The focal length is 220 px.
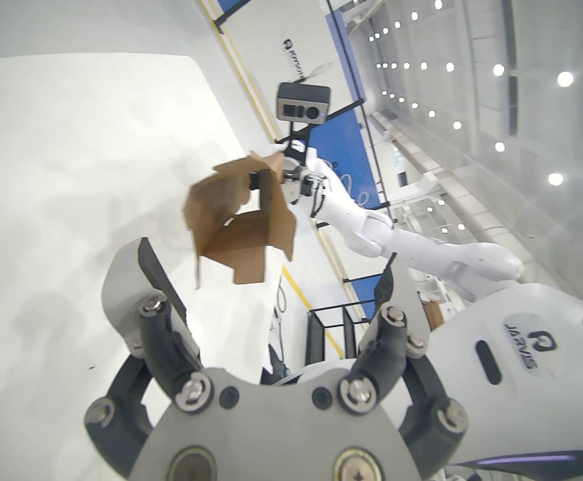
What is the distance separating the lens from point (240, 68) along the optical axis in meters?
2.486

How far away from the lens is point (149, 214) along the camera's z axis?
309mm

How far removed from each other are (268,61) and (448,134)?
4.461 metres

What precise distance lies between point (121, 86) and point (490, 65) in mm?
5080

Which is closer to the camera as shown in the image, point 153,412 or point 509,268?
point 153,412

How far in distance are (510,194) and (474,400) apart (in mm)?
5162

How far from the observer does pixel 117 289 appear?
0.077 m

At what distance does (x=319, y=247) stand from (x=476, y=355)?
3.144 m

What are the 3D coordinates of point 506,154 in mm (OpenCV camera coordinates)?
(3878, -1532, 3410)

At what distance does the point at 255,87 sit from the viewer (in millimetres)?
2630

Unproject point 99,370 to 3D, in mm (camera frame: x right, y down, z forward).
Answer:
(-180, 126, 206)

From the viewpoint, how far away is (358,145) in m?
2.702

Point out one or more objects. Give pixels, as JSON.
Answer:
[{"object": "carton", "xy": [237, 228]}]

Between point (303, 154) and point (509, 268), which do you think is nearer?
point (303, 154)

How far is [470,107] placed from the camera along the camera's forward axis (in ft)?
12.266

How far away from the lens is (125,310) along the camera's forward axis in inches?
2.97

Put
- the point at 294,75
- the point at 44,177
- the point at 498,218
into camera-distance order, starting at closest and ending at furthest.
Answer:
the point at 44,177 → the point at 294,75 → the point at 498,218

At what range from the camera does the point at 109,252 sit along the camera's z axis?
247mm
